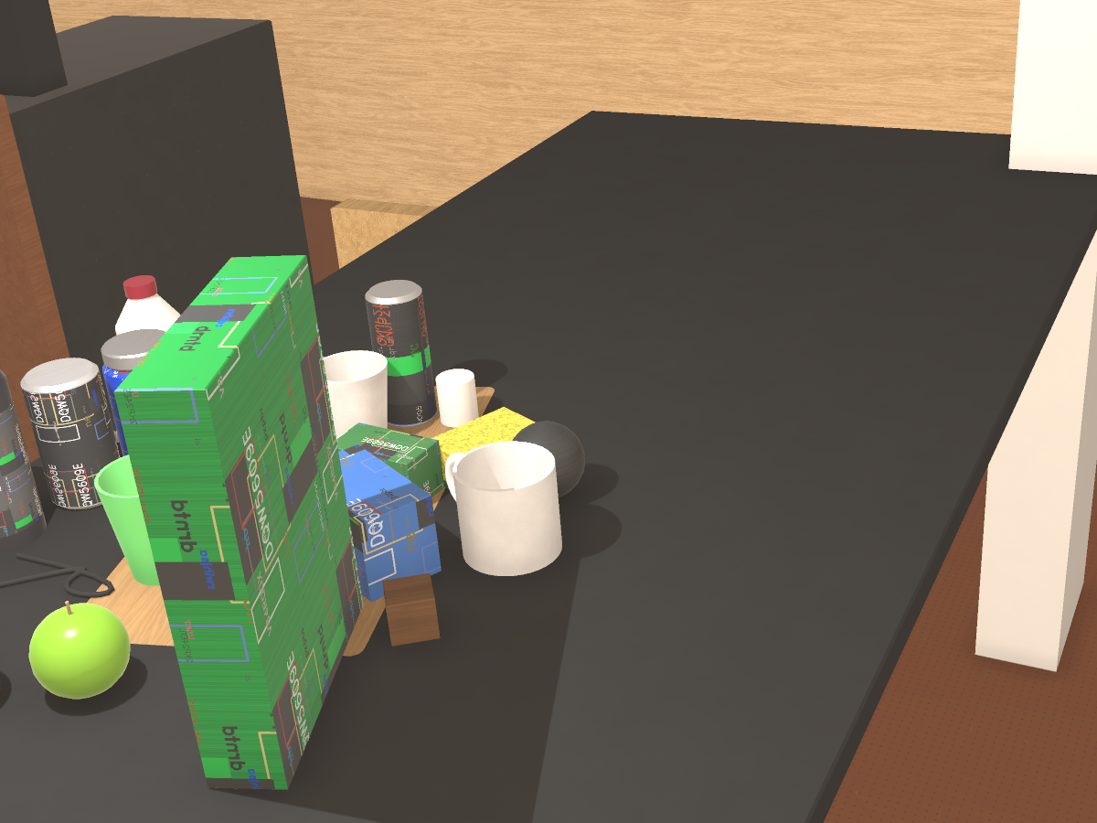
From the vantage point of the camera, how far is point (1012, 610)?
2205 millimetres

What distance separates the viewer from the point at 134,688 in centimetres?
103.3

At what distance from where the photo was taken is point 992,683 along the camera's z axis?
2.21 meters

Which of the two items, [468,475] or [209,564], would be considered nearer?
[209,564]

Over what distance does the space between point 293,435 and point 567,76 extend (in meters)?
3.20

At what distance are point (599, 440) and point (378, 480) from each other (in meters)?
0.26

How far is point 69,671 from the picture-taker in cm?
99.2

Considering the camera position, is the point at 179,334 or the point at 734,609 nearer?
the point at 179,334

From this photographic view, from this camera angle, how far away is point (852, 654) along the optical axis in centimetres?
100.4

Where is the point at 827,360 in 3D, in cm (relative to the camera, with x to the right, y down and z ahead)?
(27.8, -5.1, 142.9)

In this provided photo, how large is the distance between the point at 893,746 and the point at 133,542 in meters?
1.33

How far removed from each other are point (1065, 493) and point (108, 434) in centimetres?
140.3

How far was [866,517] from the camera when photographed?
116.3 cm

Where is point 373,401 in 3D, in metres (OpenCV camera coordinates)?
(-0.159, -0.009, 1.299)

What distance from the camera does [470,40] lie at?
4.10m

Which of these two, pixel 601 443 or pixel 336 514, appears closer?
pixel 336 514

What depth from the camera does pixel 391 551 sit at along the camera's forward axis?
110.2cm
